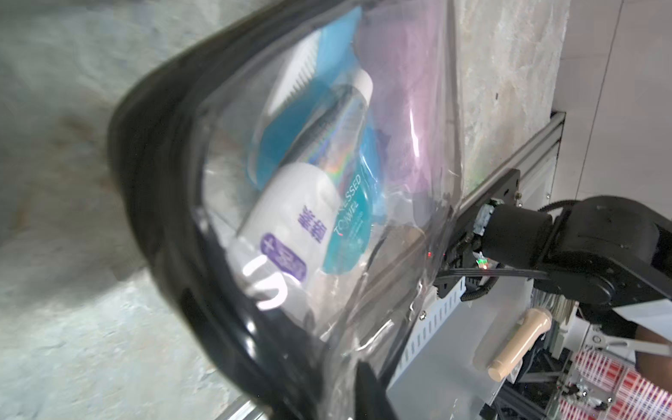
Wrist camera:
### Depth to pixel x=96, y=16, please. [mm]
Approx. 93 millimetres.

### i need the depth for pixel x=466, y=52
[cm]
Approx. 24.9 centimetres.

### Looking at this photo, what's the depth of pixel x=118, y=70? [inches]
Approx. 3.9 inches.

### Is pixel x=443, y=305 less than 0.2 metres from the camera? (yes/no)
No.

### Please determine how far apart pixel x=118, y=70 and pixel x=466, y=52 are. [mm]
Approx. 254 millimetres.

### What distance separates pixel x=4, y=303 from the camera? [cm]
Approx. 9.5 centimetres.

